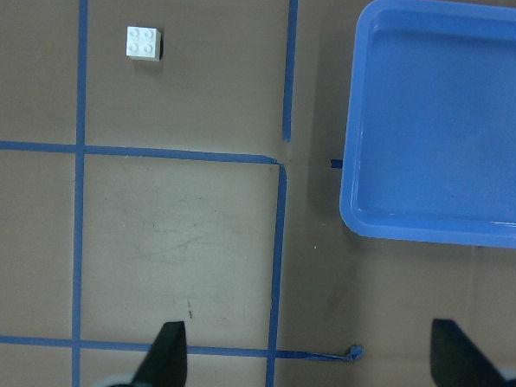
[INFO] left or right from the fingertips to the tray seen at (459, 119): right
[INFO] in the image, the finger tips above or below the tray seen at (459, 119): below
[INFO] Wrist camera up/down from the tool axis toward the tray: up
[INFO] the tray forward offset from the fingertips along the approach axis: 12.9 in
